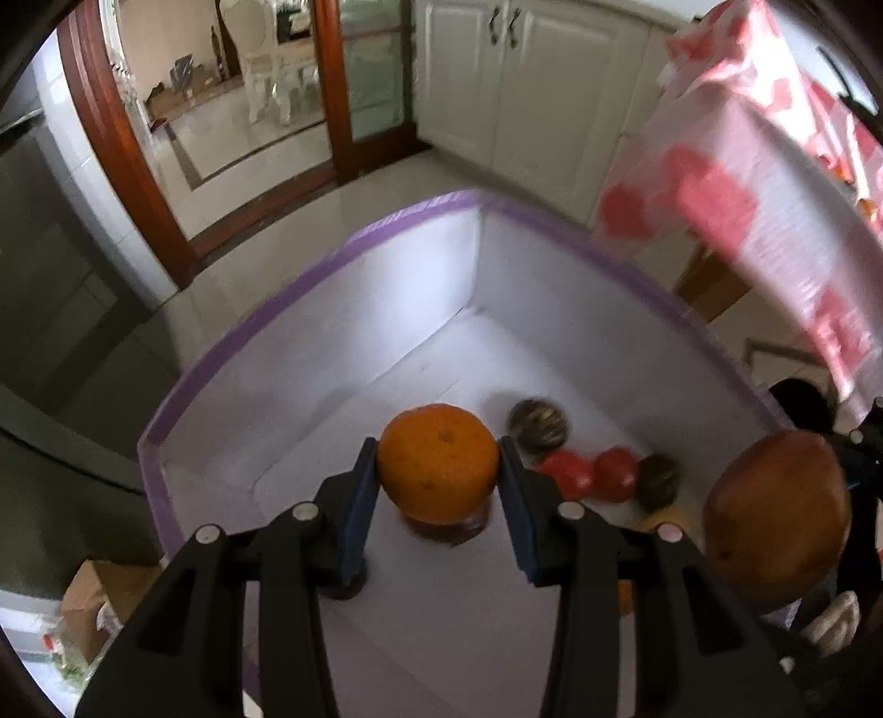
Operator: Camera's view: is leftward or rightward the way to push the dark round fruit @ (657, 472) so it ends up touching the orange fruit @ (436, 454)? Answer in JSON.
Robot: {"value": "leftward"}
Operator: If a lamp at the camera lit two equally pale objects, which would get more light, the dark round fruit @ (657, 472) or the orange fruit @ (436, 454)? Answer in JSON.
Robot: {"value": "the orange fruit"}
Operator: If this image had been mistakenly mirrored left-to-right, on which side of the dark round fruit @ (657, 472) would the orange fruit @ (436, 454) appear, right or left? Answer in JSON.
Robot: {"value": "right"}
